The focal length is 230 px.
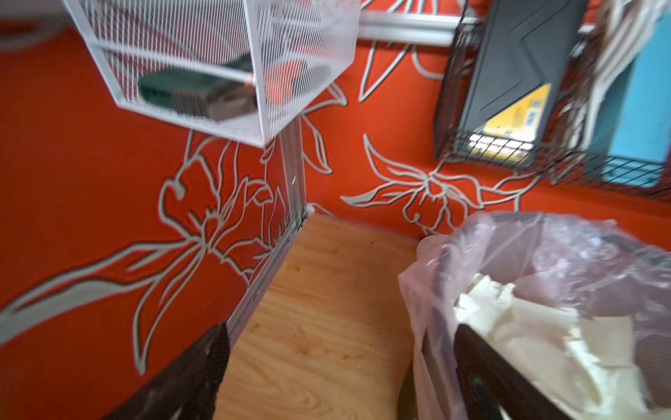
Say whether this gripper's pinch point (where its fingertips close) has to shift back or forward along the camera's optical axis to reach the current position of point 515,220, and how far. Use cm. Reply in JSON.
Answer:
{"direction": "forward", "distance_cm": 12.5}

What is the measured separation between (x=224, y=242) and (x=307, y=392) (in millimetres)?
250

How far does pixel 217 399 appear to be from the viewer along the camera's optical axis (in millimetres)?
331

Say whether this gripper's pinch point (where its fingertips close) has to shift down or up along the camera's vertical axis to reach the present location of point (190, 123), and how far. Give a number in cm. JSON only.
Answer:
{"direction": "up", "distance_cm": 10.6}

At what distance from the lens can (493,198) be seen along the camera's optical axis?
0.467m

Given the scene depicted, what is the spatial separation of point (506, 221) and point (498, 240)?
0.020m

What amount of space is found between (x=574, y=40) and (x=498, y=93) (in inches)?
2.94

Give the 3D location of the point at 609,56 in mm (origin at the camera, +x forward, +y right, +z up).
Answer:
(212, 244, 124)

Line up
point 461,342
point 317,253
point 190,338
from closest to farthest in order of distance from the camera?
point 461,342 < point 190,338 < point 317,253

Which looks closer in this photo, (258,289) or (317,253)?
(258,289)

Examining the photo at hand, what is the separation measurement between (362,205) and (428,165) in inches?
7.08

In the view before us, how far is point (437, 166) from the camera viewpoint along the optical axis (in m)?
0.464

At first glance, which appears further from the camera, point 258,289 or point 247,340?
point 258,289

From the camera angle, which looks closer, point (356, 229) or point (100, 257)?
point (100, 257)

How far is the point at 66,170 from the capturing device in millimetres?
192

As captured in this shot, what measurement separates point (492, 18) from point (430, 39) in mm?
87

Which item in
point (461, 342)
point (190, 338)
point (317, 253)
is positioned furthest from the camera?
point (317, 253)

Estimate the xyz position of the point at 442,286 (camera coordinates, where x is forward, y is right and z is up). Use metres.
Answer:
(0.166, 0.073, -0.055)

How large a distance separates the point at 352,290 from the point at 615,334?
0.337 metres

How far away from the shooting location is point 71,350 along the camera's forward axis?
221 mm

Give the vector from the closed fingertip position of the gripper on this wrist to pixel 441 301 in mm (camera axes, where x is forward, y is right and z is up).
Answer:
(60, 67, -10)

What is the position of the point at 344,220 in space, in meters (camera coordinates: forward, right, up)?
(0.603, 0.013, -0.041)

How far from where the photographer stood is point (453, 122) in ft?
0.932

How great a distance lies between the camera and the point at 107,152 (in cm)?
21.5

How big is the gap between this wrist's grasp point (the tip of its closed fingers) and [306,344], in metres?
0.340

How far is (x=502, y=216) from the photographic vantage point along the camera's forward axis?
0.221 metres

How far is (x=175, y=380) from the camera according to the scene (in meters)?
0.067
